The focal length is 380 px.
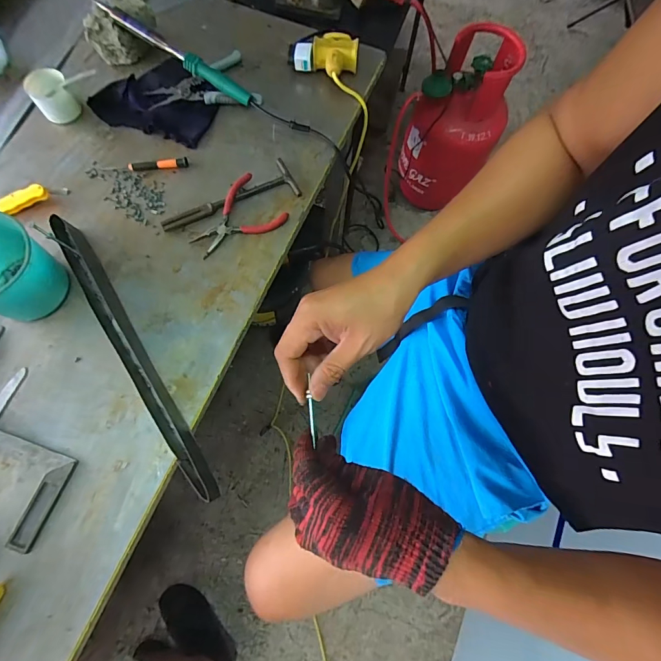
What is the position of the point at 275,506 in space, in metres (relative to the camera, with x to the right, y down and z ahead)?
(-0.170, 0.547, 1.188)

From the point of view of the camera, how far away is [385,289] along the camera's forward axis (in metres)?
0.323

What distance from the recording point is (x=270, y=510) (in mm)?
1185

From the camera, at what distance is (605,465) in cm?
27.2

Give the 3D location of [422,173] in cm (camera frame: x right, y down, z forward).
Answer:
(32.8, -56.0, 136.2)

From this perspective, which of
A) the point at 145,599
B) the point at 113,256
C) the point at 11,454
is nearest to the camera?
the point at 11,454

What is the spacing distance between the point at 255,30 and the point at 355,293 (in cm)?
73.8

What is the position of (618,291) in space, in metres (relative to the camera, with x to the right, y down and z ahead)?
(0.191, -0.026, 0.253)

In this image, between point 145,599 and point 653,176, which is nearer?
point 653,176

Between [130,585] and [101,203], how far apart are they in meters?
1.033

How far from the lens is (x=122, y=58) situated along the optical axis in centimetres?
70.1

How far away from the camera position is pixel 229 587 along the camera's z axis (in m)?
1.093

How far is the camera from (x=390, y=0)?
1028 mm

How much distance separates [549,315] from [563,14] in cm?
259.8

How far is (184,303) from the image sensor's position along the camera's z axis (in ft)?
1.887

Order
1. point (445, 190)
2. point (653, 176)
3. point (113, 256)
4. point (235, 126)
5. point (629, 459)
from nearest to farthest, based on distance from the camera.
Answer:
point (653, 176) < point (629, 459) < point (113, 256) < point (235, 126) < point (445, 190)

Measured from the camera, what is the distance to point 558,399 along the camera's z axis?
12.23 inches

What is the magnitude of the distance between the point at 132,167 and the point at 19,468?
479mm

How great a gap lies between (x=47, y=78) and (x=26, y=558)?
0.717 m

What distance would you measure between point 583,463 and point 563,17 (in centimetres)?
265.9

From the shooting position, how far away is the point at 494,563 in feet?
0.932

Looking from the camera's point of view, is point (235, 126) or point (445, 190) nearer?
point (235, 126)

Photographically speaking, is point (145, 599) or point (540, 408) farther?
point (145, 599)
